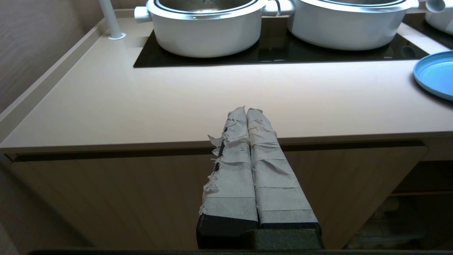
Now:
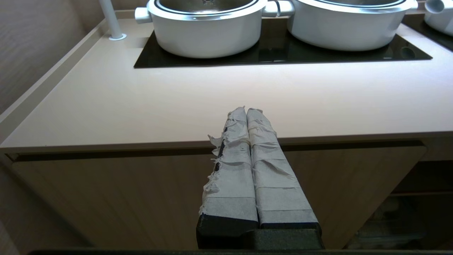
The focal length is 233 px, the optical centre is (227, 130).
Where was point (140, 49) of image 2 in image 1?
[139, 48]
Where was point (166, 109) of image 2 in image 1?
[165, 109]
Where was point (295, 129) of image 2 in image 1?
[295, 129]
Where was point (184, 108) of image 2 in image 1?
[184, 108]
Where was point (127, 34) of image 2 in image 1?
[127, 34]
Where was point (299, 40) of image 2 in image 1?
[299, 39]
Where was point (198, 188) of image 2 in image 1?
[198, 188]
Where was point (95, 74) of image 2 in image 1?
[94, 73]
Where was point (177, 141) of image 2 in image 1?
[177, 141]
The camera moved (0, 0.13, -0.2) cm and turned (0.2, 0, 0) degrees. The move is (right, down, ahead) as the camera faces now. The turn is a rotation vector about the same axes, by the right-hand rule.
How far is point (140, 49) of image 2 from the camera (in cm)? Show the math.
Match in image 1: (139, 48)
Lens distortion: small
Corrected for the turn = (139, 48) rotated by (-0.2, 0, 0) degrees = (139, 49)
Disparity in x = 139 − 140 = -1 px, too small to triangulate
Depth by eye ≈ 69.8 cm
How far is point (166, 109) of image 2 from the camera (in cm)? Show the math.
Match in image 1: (165, 109)
Lens distortion: small
Corrected for the turn = (165, 109) rotated by (-0.2, 0, 0) degrees = (165, 110)
Disparity in x = 165 − 166 = -1 px, too small to triangulate
Depth by eye ≈ 48.4 cm
